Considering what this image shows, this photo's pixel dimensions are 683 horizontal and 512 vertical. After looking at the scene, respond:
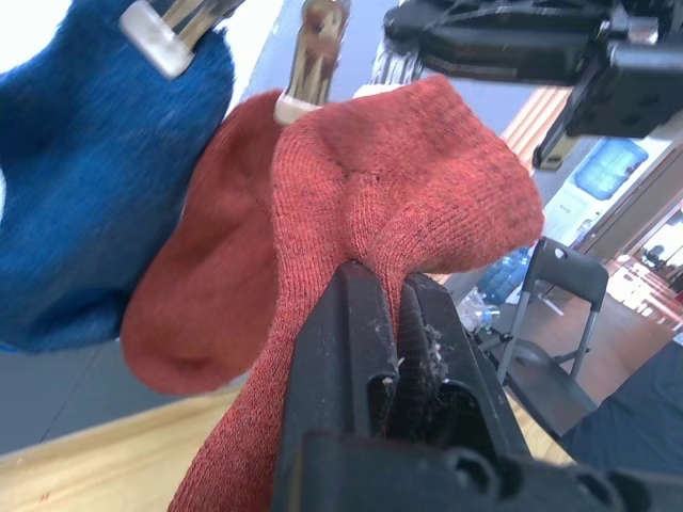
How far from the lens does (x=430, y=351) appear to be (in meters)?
0.067

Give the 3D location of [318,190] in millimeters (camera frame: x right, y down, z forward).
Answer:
(-5, -16, 105)

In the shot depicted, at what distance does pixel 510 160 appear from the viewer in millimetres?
104

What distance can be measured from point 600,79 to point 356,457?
14.3 centimetres

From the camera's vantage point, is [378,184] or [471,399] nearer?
[471,399]

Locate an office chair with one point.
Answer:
(539,320)

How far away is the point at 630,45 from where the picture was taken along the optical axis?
127 millimetres

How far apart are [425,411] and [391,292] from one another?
0.027 m

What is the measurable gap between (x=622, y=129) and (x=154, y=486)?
288 mm

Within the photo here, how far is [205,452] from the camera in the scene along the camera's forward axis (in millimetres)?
78

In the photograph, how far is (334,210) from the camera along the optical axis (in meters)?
0.103

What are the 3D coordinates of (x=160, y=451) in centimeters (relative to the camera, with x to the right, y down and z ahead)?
(-11.2, 12.3, 26.1)

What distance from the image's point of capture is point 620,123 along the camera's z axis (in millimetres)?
138

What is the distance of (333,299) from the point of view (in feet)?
0.255

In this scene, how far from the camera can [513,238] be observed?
0.368 ft

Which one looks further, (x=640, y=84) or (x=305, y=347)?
(x=640, y=84)

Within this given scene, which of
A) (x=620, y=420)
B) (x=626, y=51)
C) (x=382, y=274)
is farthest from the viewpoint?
(x=620, y=420)
